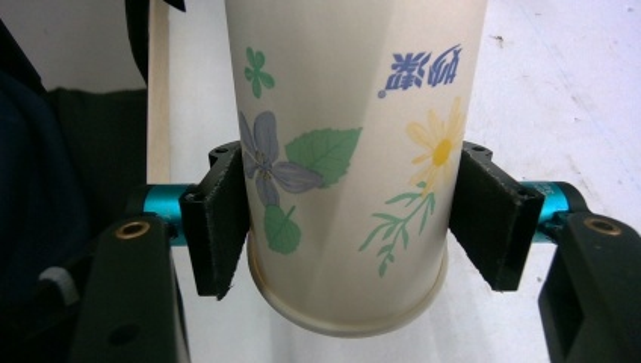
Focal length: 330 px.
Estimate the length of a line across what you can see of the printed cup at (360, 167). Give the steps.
Real size ≈ 5.5 cm
Opposite edges: (244, 167), (457, 167)
Apparent size = 457 − 244 = 213 px
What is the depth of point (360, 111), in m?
0.066
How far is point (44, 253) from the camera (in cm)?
23.5
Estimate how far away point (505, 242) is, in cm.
7.6
